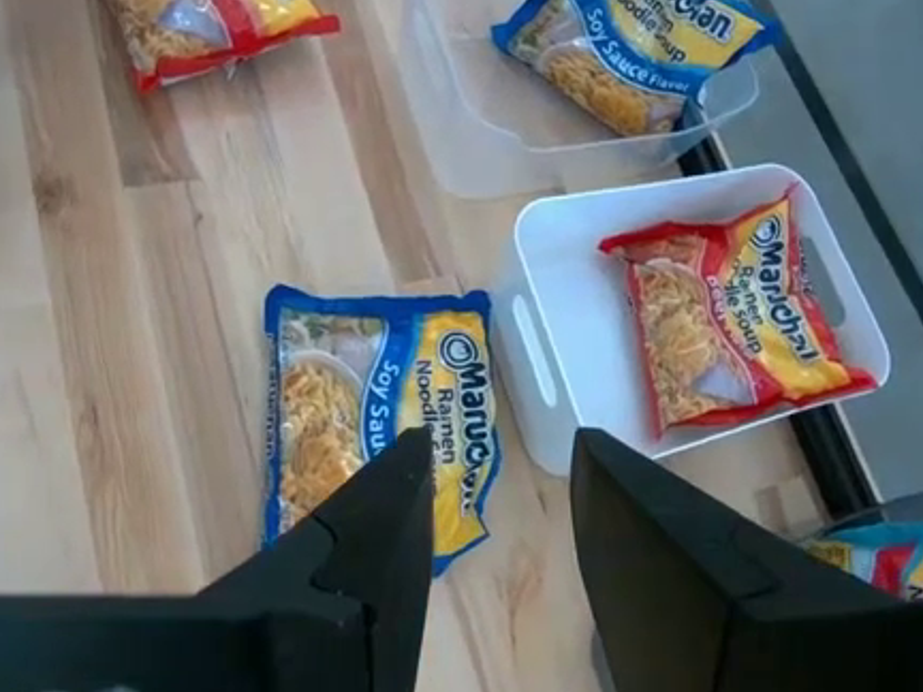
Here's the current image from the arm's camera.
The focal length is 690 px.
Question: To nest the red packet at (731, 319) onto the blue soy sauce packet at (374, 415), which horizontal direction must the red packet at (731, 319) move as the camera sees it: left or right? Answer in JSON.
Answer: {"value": "left"}

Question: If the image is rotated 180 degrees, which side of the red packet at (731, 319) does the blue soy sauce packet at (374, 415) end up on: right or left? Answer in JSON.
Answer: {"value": "right"}

